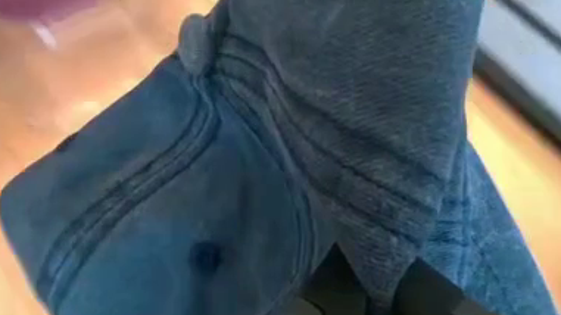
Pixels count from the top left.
From the camera, how far is point (264, 284)? Answer: 12.9 cm.
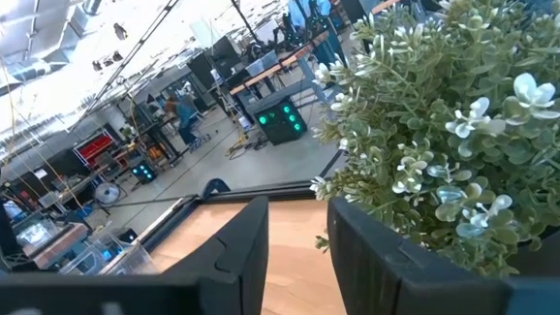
From the camera, how far is point (3, 66)? Answer: 425.1 cm.
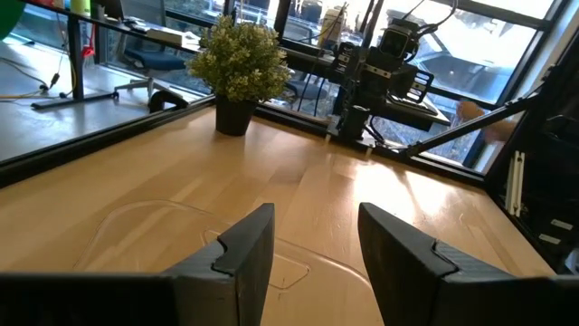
From the camera, how far is point (175, 114)? Answer: 60.7 cm.
